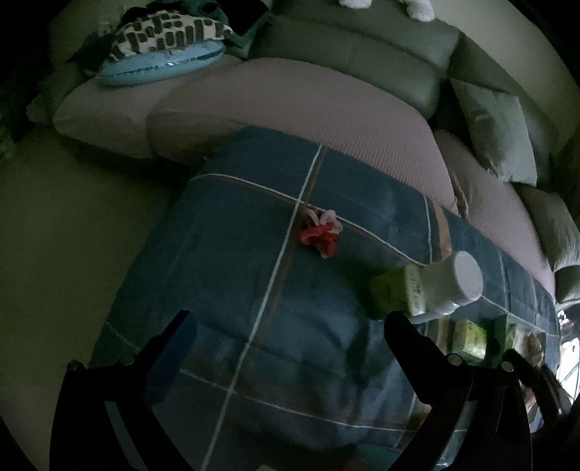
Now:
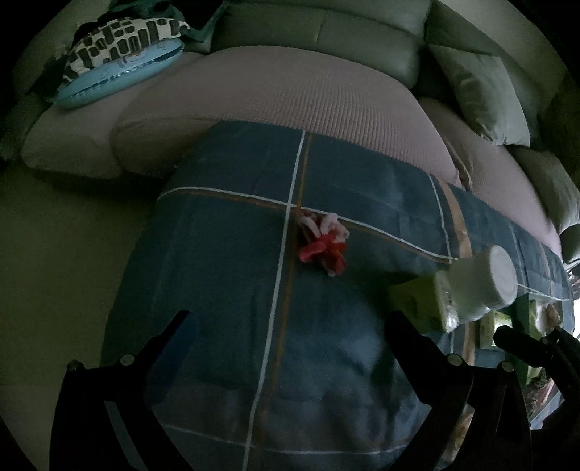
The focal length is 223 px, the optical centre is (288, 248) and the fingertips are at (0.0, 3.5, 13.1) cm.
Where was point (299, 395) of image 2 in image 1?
[283, 352]
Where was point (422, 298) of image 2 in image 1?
[394, 285]
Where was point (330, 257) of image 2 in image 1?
[324, 242]
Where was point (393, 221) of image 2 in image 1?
[383, 228]
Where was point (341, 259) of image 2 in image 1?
[333, 245]
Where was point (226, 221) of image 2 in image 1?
[246, 204]
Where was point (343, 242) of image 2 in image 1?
[336, 233]
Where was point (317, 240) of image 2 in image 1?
[316, 227]
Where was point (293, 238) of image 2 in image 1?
[298, 226]
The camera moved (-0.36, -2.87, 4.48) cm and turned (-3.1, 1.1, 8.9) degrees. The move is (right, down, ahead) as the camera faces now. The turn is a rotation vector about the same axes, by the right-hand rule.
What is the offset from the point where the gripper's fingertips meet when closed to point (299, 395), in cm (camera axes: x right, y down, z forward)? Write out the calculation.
In image 1: (283, 352)
Lens distortion: too large to triangulate
Depth ≈ 13.9 cm
Right of the camera ≈ 0.8 cm
Down from the camera ≈ 10.8 cm
Offset = (right, down, depth) − fingertips = (0.8, 10.8, 13.9) − (0.0, 3.5, 13.1) = (0.8, 7.3, 0.8) cm
Would closing now pinch that exact spot? no
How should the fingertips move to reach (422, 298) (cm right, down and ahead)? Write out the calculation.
In image 1: (394, 285)
Lens distortion: too large to triangulate
Depth ≈ 14.3 cm
Right of the camera ≈ 10.1 cm
Down from the camera ≈ 3.7 cm
Offset = (right, down, depth) − fingertips = (10.1, 3.7, 14.3) − (0.0, 3.5, 13.1) = (10.1, 0.2, 1.2) cm
Would closing now pinch that exact spot? no
